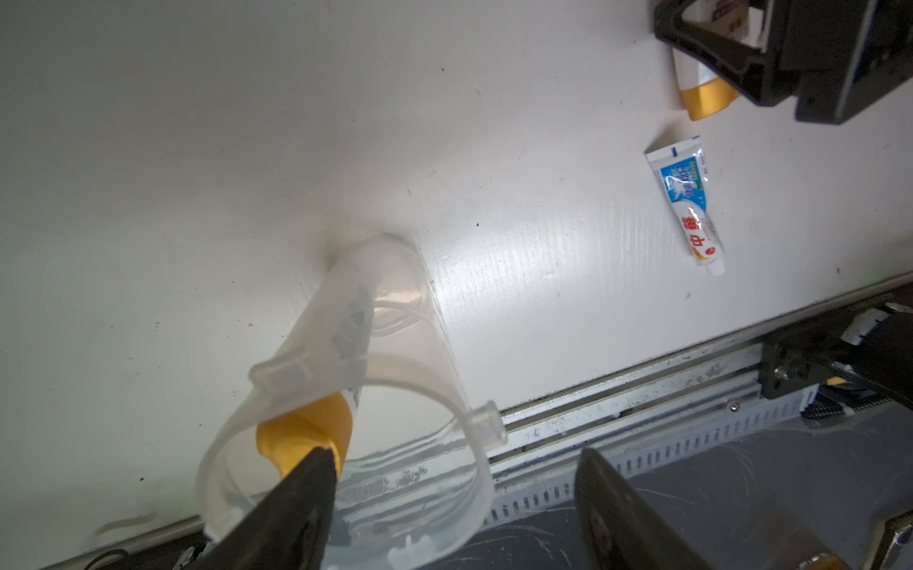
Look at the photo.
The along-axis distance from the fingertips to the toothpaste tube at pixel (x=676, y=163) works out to 6.0 inches.
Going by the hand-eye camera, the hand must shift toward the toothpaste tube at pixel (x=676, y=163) up.
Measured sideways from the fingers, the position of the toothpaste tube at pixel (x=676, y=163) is 5.6 inches to the right.
